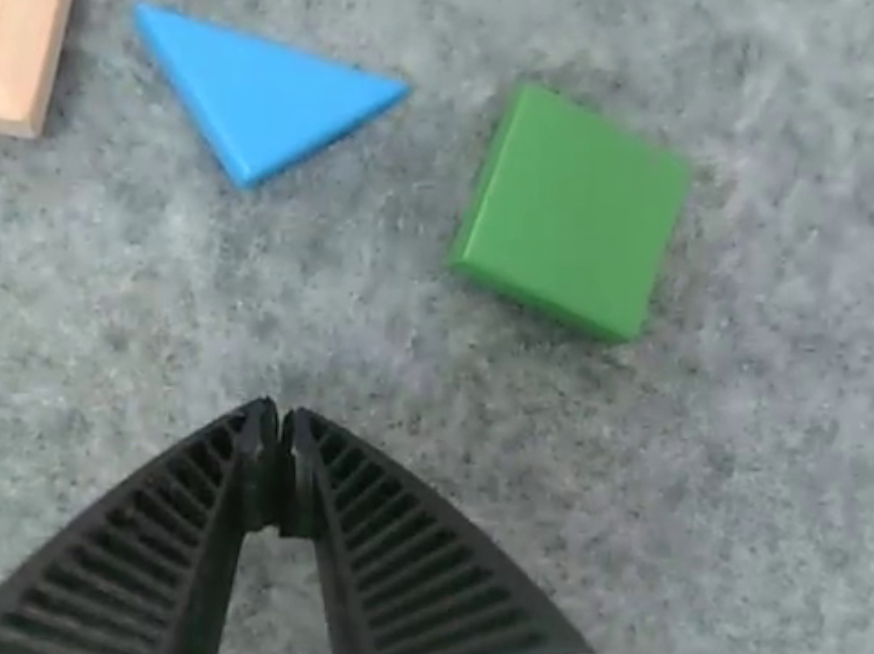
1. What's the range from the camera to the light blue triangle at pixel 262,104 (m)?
From where the picture was taken, the light blue triangle at pixel 262,104 is about 0.137 meters away.
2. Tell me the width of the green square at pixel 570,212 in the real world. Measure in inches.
To grasp the green square at pixel 570,212, the gripper must open about 1.4 inches.
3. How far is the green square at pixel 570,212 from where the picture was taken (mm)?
Measured from the camera, the green square at pixel 570,212 is 144 millimeters away.
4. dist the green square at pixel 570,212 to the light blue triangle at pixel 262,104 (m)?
The Euclidean distance from the green square at pixel 570,212 to the light blue triangle at pixel 262,104 measures 0.057 meters.
